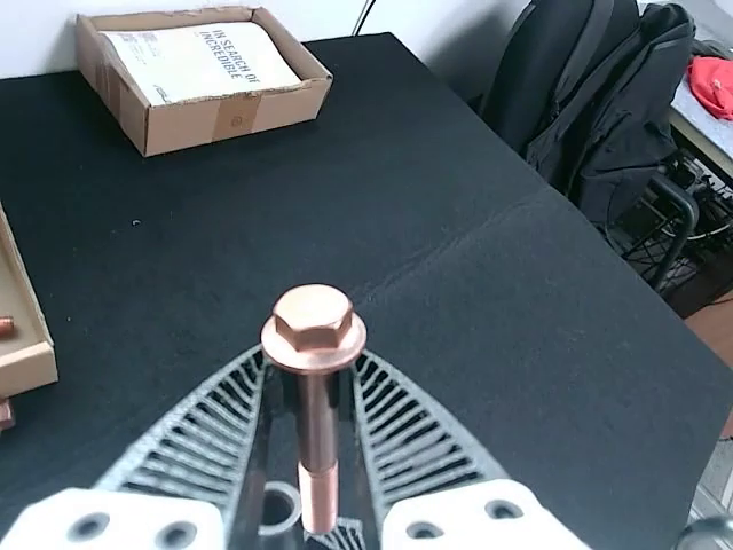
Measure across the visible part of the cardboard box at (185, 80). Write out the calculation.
Physical span ≈ 18.9 cm
Edges: (92, 86), (330, 73)
Span in the image = sqrt((330 - 92)^2 + (86 - 73)^2) = 238 px
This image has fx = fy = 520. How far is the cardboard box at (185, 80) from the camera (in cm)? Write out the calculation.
Distance from the camera = focal length * physical span / span in the image = 520 * 18.9 / 238 = 41.3 cm
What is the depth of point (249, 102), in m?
0.411
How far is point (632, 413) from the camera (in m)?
0.455
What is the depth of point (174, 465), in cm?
8.2
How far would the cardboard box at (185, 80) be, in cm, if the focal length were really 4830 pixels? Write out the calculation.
Distance from the camera = focal length * physical span / span in the image = 4830 * 18.9 / 238 = 383.6 cm
